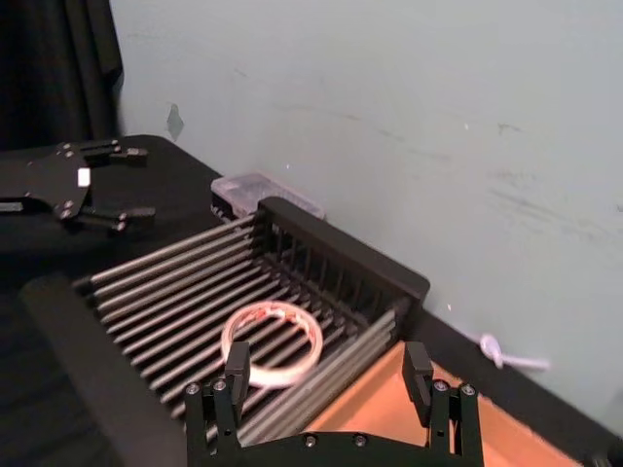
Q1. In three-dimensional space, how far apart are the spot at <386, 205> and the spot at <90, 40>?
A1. 31.0 in

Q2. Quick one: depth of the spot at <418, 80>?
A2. 15.0 in

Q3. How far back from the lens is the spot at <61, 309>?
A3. 10.9 in

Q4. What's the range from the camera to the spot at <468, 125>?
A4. 14.1 in

